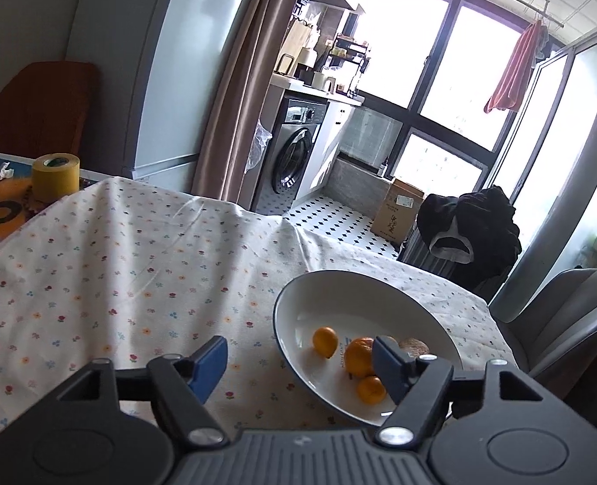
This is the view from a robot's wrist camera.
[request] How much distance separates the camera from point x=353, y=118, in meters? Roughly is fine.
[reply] 2.73m.
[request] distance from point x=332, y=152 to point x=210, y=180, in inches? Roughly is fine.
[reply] 64in.
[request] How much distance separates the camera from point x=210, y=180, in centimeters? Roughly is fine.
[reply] 122cm.
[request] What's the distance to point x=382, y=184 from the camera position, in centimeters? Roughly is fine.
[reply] 262cm.
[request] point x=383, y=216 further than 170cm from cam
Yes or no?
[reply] Yes.
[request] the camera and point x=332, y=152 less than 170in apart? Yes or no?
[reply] Yes.
